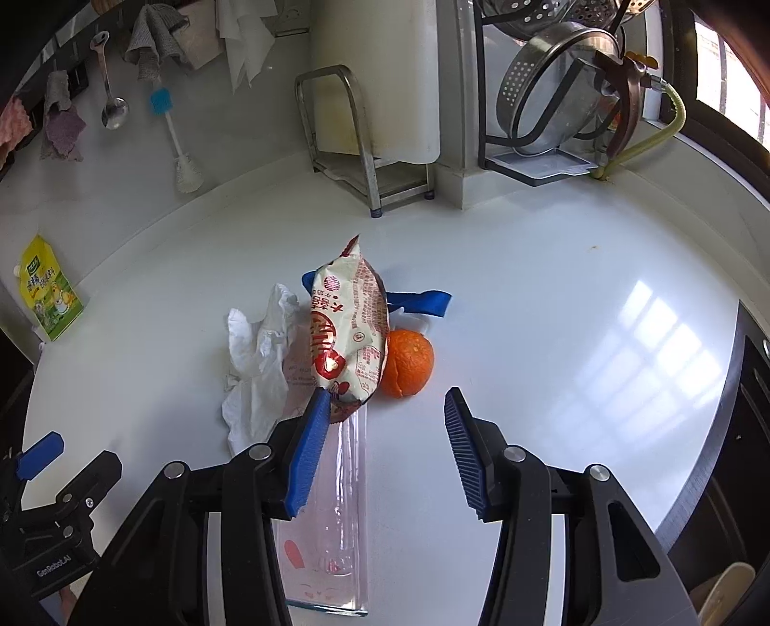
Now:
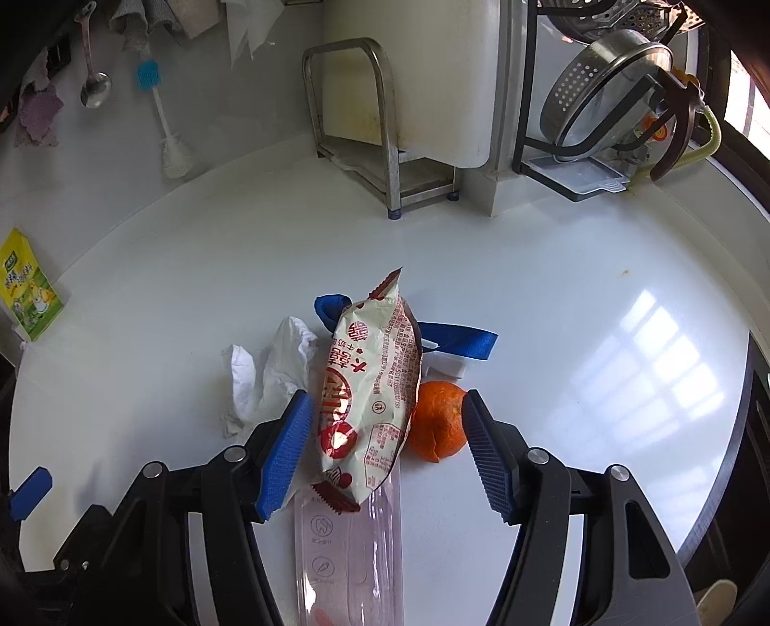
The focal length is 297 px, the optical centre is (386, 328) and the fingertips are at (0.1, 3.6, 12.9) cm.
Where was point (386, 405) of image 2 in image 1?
[365, 334]
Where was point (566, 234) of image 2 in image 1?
[536, 220]
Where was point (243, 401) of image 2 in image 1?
[240, 356]
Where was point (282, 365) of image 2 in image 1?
[271, 324]
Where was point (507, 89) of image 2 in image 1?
[464, 96]
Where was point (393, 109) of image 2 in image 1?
[366, 122]
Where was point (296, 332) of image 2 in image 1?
[279, 292]
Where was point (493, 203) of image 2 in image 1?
[463, 197]
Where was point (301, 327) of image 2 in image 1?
[283, 288]
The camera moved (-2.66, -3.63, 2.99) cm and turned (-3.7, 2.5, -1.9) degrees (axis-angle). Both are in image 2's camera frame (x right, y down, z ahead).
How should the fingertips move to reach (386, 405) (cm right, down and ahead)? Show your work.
Match in image 1: (365, 334)
Lens distortion: small
With the camera's turn undone = (365, 334) rotated by (3.7, -2.5, 1.9) degrees = (352, 314)
Parallax in y = 314 - 405 = -91 px
Pixels from centre = 314 - 328 = -14 px
Depth = (focal length * move down - pixels from centre * move ahead) / parallax = (297 * (-3.63) - (-14) * 2.99) / (-91) = (-1078.11 - (-41.86)) / (-91) = -1036.25 / (-91) = 11.4 cm
Right of the camera = (x - centre x) * depth / focal length = (386 - 386) * 11.4 / 297 = 0.0 cm
Down from the camera = (y - centre y) * depth / focal length = (405 - 328) * 11.4 / 297 = 3.0 cm
Offset = (right, down, depth) - fingertips = (0.0, 3.0, 11.4) - (0.1, 3.6, 12.9) = (-0.1, -0.6, -1.5) cm
Between the fingers? maybe
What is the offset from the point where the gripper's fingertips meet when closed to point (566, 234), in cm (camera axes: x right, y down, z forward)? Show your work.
Match in image 1: (536, 220)
Lens distortion: too large to triangulate
Estimated depth: about 24.5 cm
Right of the camera: about 17.9 cm
Down from the camera: about -9.4 cm
Offset = (right, down, depth) - fingertips = (17.9, -9.4, 24.5) - (0.1, 3.6, 12.9) = (17.8, -13.0, 11.6) cm
Between the fingers? no
